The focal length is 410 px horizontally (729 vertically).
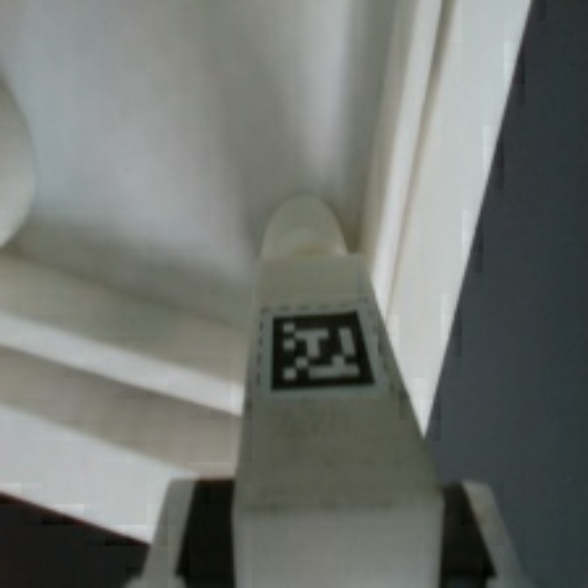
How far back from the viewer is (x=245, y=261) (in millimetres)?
157

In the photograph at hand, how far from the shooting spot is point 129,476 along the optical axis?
0.146 m

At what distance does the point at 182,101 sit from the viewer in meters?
0.145

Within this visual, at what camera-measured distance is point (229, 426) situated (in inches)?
6.18

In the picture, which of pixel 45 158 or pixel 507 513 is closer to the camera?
pixel 45 158

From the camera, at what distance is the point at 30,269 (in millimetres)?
154

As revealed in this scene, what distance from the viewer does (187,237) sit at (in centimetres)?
15.5

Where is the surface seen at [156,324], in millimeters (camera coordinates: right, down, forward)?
(-53, 7, 154)

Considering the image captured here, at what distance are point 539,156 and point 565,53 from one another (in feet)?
0.070

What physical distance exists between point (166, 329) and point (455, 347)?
0.376ft

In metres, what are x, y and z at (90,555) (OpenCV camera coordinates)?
(-0.093, 0.067, 0.186)

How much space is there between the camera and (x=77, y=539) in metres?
0.184

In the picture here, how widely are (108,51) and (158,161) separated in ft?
0.084

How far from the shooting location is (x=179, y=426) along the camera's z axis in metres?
0.152

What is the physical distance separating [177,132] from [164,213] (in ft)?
0.059

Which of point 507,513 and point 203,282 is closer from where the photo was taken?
point 203,282

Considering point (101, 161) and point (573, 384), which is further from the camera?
point (573, 384)

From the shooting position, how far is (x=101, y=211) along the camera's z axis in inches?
6.00

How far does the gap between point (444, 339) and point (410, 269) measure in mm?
19

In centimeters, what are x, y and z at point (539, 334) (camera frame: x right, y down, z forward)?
(9.9, 1.0, 17.0)

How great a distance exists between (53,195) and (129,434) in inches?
2.22
